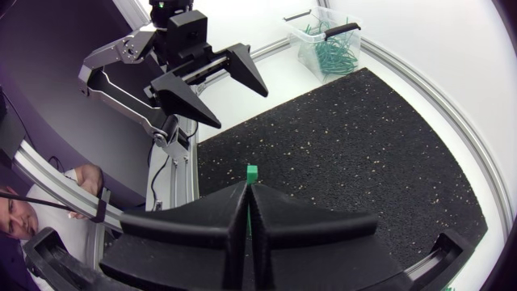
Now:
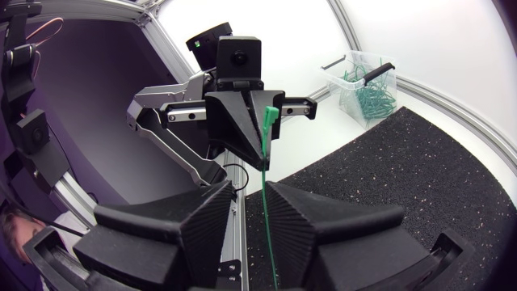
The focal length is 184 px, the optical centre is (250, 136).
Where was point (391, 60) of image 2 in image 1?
[358, 21]
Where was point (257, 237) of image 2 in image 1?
[208, 185]
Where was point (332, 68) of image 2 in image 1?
[295, 20]
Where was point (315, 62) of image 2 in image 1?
[277, 14]
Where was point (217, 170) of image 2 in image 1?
[167, 116]
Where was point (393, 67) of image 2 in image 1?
[358, 28]
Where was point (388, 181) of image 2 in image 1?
[341, 137]
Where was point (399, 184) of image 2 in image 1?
[352, 142]
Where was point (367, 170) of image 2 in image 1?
[319, 123]
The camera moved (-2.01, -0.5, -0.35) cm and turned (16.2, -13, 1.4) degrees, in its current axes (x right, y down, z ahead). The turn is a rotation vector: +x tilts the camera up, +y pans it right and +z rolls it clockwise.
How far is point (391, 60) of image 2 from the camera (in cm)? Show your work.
Match in image 1: (358, 21)
Lens distortion: too large to triangulate
Estimated depth ≈ 36.9 cm
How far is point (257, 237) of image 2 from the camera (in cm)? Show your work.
Match in image 1: (208, 185)
Lens distortion: too large to triangulate
Estimated depth ≈ 40.1 cm
